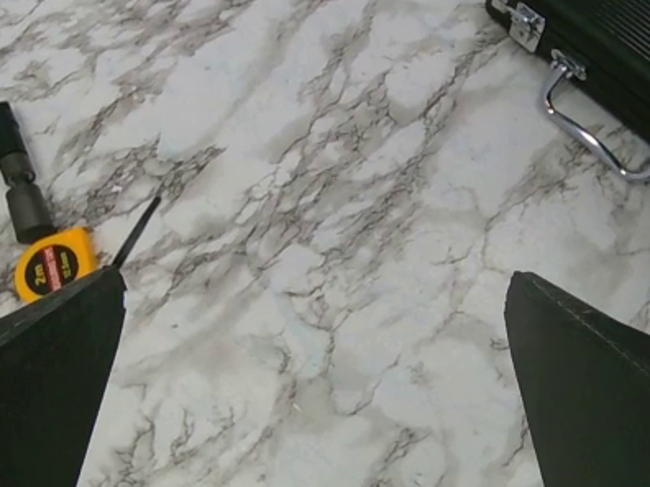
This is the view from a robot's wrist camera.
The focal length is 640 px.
Report the depth value at the surface at column 562, row 138.
(a) 36.1 cm
(b) 50.8 cm
(b)
How much depth separates the surface at column 192, row 361 from the surface at column 46, row 138?
(a) 7.1 cm
(b) 3.5 cm
(a)
Depth estimate for the surface at column 634, row 222, please.
(a) 128.7 cm
(b) 78.6 cm
(c) 48.0 cm
(c)
How far from the camera would you say the surface at column 562, row 122 is?
(a) 92.5 cm
(b) 168.5 cm
(c) 50.8 cm
(d) 27.9 cm
(c)
In the actual world, the surface at column 334, row 194 is how far from the surface at column 46, row 138?
(a) 24.7 cm
(b) 13.7 cm
(a)
